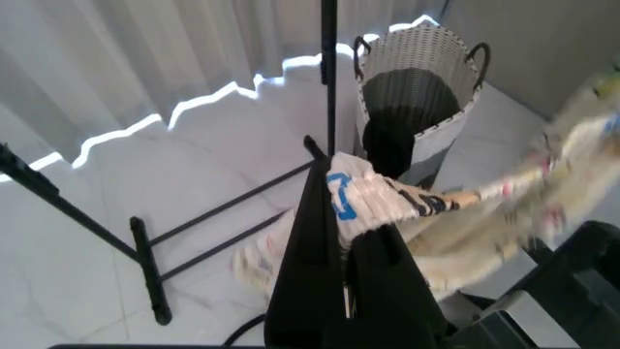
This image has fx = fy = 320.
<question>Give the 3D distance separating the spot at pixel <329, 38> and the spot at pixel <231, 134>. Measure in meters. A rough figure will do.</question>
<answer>0.73 meters</answer>
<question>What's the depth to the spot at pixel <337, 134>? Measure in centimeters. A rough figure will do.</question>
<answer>135 centimeters</answer>
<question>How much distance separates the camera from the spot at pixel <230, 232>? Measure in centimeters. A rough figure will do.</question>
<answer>110 centimeters</answer>
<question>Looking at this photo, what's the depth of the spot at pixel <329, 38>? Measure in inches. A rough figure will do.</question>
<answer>30 inches</answer>
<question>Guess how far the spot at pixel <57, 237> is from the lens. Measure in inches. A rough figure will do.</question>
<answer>43 inches</answer>
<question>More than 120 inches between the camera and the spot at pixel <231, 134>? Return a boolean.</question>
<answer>false</answer>
